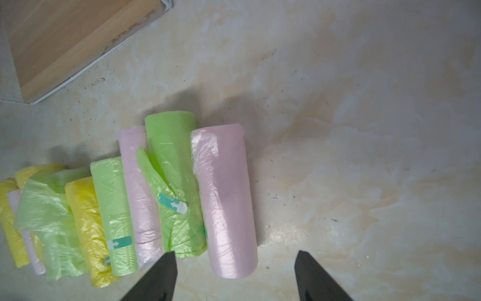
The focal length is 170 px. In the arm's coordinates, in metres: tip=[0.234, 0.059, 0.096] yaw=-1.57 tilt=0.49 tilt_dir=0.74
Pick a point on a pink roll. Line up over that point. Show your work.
Pink roll: pixel (221, 173)
Spot straight below the gripper: (266, 203)
Error right in the image ≈ -0.031 m
Error up in the image ≈ 0.034 m
Image right, in the arm's axes = (cos(yaw), sin(yaw)) = (cos(-1.57), sin(-1.57)) = (0.001, -1.000)
Image up, in the arm's axes = (-sin(yaw), cos(yaw)) = (1.000, 0.001)
Move = error right * image right + error up * image up = -0.031 * (0.001, -1.000) + 0.034 * (1.000, 0.001) = (0.034, 0.031) m
Target = tip + move = (0.234, 0.059) + (0.034, 0.031) = (0.268, 0.090) m
Length of the move = sqrt(0.034^2 + 0.031^2) = 0.046 m
Lined up to begin with (within 0.02 m)? 0.046 >= 0.02, so no
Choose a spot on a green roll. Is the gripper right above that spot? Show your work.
Green roll: pixel (164, 163)
Spot straight below the gripper: (266, 203)
Error right in the image ≈ -0.088 m
Error up in the image ≈ 0.040 m
Image right, in the arm's axes = (cos(yaw), sin(yaw)) = (cos(-1.57), sin(-1.57)) = (0.001, -1.000)
Image up, in the arm's axes = (-sin(yaw), cos(yaw)) = (1.000, 0.001)
Move = error right * image right + error up * image up = -0.088 * (0.001, -1.000) + 0.040 * (1.000, 0.001) = (0.040, 0.088) m
Target = tip + move = (0.234, 0.059) + (0.040, 0.088) = (0.274, 0.147) m
Length of the move = sqrt(0.040^2 + 0.088^2) = 0.097 m
Lined up (within 0.02 m)? 0.097 >= 0.02, so no
